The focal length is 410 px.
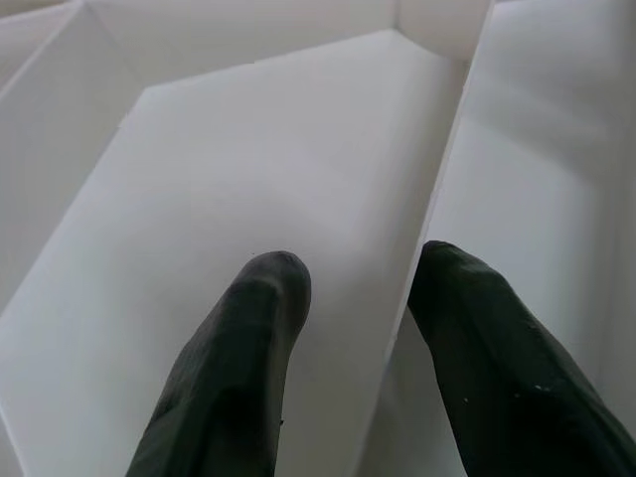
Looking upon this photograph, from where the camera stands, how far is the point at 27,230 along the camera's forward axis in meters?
0.158

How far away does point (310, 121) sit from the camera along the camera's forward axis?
0.164 m

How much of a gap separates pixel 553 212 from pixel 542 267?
0.072ft

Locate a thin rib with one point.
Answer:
(433,197)

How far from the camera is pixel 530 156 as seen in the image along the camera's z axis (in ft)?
0.476

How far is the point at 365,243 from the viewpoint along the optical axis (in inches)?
4.84

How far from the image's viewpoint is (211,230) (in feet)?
0.467

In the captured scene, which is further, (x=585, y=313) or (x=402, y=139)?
(x=402, y=139)

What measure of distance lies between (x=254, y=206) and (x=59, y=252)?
85 mm

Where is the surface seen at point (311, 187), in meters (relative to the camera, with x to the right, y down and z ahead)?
(-0.004, -0.017, 0.143)

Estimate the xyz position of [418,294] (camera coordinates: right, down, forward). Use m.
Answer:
(0.021, 0.013, 0.088)

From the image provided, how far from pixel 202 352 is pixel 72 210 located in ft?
0.473

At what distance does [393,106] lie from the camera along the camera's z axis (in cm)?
15.8

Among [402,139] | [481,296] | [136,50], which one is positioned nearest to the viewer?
[481,296]

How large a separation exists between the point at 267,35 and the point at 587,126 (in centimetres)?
14.1

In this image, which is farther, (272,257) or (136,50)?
(136,50)

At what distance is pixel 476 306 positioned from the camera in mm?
68

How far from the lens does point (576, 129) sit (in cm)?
15.3
